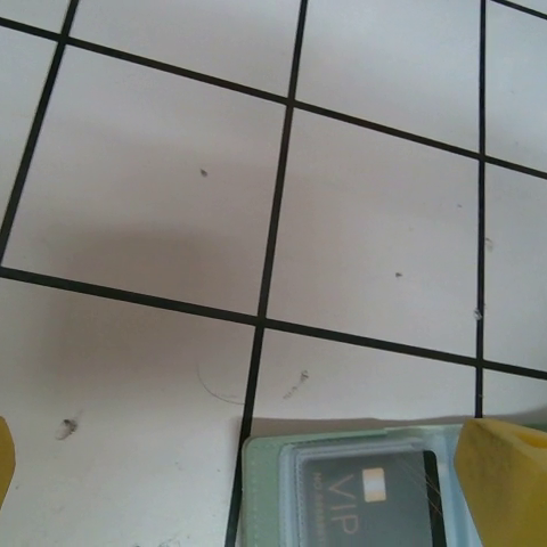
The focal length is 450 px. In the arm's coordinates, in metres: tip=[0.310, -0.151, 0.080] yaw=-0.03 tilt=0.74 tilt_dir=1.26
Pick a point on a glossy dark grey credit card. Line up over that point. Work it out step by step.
Glossy dark grey credit card: at (378, 500)
Spot straight below the gripper: (182, 418)
Gap right in the picture ≈ 0.070 m
Gap up in the picture ≈ -0.029 m
Picture right, in the arm's axes = (cos(yaw), sin(yaw)) = (cos(-0.03), sin(-0.03)) = (1.000, -0.030)
Picture up, in the arm's axes = (-sin(yaw), cos(yaw)) = (0.030, 1.000)
Move = gap right · picture right + gap up · picture up = 0.070 · (1.000, -0.030) + (-0.029) · (0.030, 1.000) = (0.069, -0.031) m
Goal = tip + move = (0.310, -0.151) + (0.069, -0.031) = (0.379, -0.182) m
Distance to move = √(0.069² + (-0.031)²) = 0.076 m
Lined up to begin with (within 0.02 m)? 0.076 ≥ 0.02, so no
